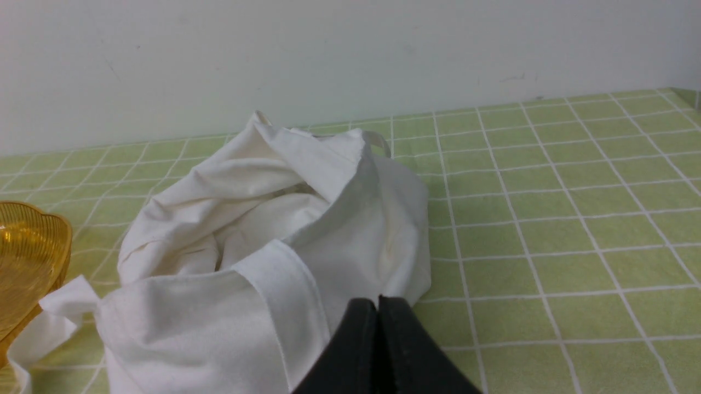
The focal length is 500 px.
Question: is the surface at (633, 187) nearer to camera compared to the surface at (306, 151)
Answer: nope

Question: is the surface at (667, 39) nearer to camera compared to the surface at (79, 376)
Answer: nope

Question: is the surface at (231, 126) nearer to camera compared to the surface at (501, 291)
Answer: nope

